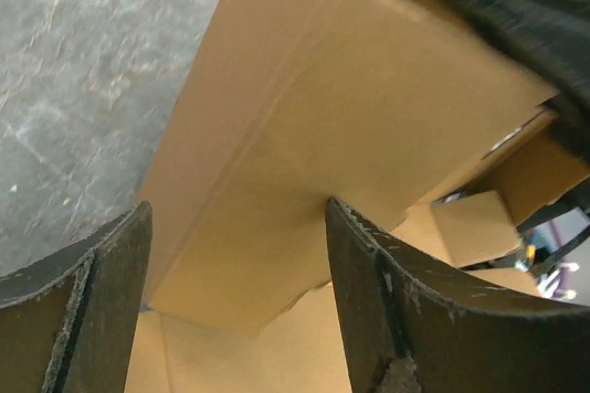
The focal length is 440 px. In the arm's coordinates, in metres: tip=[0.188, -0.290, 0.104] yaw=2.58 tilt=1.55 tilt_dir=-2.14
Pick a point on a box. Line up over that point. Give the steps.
Box: pixel (337, 84)
Where the gripper would land: (239, 212)
Offset right in the picture ≈ 0.002 m
Offset up in the picture ≈ 0.010 m
Picture right, in the arm's axes = (cos(yaw), sin(yaw)) = (cos(2.58), sin(2.58)) = (-0.846, 0.533)
Picture up, in the arm's axes = (-sin(yaw), cos(yaw)) = (-0.533, -0.846)
Move = offset right × picture right + offset up × picture up = 0.002 × (-0.846, 0.533) + 0.010 × (-0.533, -0.846) = (-0.007, -0.007) m
Goal = tip + move = (0.188, -0.290) + (-0.007, -0.007) = (0.181, -0.297) m
Length of the move = √((-0.007)² + (-0.007)²) = 0.010 m
Lined up already (within 0.02 m)? 0.010 < 0.02, so yes
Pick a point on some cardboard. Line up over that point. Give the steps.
Cardboard: pixel (191, 372)
Where the gripper would land: (239, 212)
Offset right in the picture ≈ 0.026 m, after correcting for the viewing angle (in raw pixels, the point is left of the landing spot)
Offset up in the picture ≈ -0.028 m
Picture right, in the arm's axes = (cos(yaw), sin(yaw)) = (cos(2.58), sin(2.58)) = (-0.846, 0.533)
Picture up, in the arm's axes = (-sin(yaw), cos(yaw)) = (-0.533, -0.846)
Move = offset right × picture right + offset up × picture up = 0.026 × (-0.846, 0.533) + (-0.028) × (-0.533, -0.846) = (-0.007, 0.038) m
Goal = tip + move = (0.188, -0.290) + (-0.007, 0.038) = (0.181, -0.252) m
Length of the move = √((-0.007)² + 0.038²) = 0.039 m
Lined up already (within 0.02 m)? 0.039 ≥ 0.02, so no
